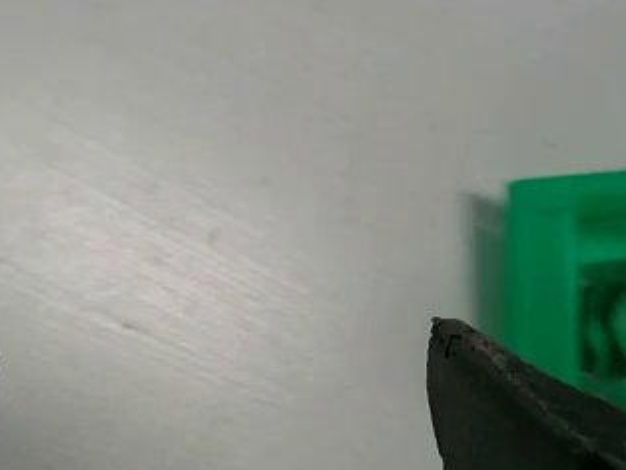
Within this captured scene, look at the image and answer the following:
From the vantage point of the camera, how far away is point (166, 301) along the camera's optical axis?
317mm

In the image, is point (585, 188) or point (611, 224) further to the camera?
point (611, 224)

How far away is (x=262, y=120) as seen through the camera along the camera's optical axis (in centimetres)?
34.3

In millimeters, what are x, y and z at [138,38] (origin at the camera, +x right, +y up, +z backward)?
(-74, 83, -325)

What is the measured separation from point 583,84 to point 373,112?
125 millimetres

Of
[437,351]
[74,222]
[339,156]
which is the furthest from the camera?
[339,156]

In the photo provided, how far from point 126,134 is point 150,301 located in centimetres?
7.0

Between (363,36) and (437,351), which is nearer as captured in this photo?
(437,351)

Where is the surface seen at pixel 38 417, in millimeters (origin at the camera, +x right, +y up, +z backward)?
(-105, -70, -290)

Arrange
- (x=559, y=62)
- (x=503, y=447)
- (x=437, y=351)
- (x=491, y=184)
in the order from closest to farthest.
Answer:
(x=503, y=447)
(x=437, y=351)
(x=491, y=184)
(x=559, y=62)

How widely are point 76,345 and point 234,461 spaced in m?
0.081

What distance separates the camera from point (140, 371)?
0.309 m

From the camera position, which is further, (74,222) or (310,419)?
(310,419)

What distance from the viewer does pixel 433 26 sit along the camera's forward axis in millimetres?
386

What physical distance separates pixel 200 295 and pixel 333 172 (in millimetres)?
84

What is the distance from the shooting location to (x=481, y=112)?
15.43 inches

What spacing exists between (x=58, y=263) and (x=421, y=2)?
213 mm

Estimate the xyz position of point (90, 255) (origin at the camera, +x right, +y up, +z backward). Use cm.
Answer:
(-8.9, -0.8, -30.6)

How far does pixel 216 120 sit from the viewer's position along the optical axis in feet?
1.098

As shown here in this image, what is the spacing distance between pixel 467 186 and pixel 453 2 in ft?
0.298

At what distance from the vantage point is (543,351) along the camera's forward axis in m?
0.344

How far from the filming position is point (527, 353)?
1.139 feet

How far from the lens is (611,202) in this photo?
35.7 cm
